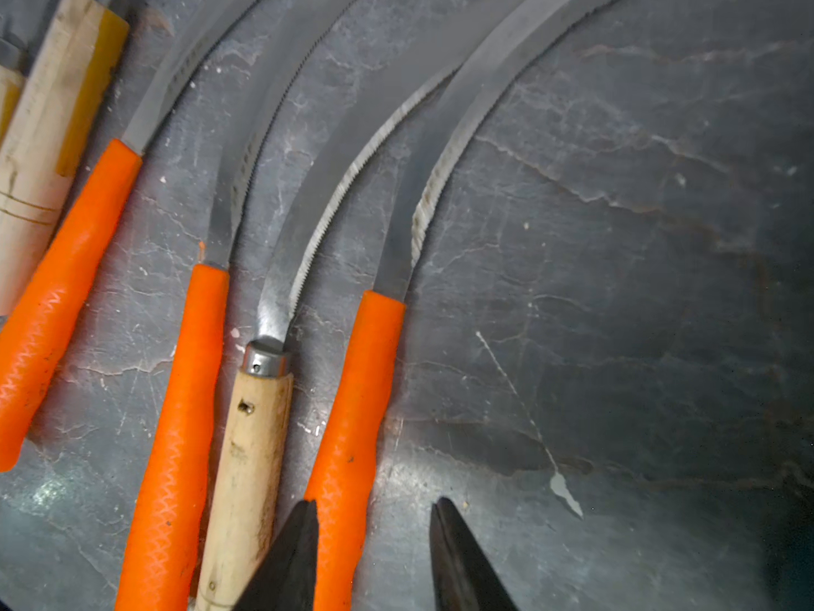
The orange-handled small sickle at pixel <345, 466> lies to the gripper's left.
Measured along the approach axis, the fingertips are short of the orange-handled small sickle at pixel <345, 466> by 3.0 cm.
